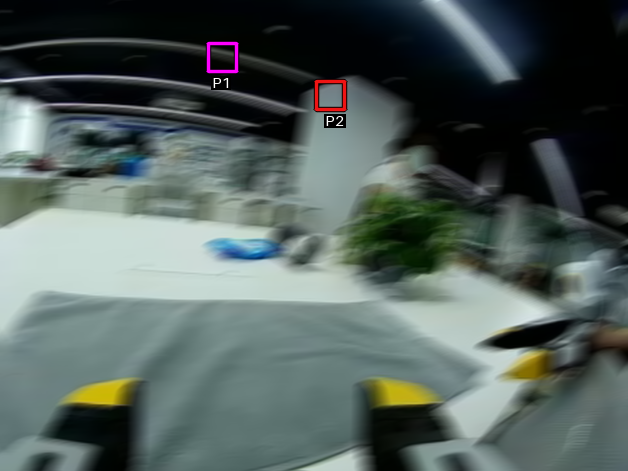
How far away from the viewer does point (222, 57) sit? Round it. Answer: 357 centimetres
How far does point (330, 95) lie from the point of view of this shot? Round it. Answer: 379 centimetres
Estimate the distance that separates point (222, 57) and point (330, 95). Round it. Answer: 176 centimetres
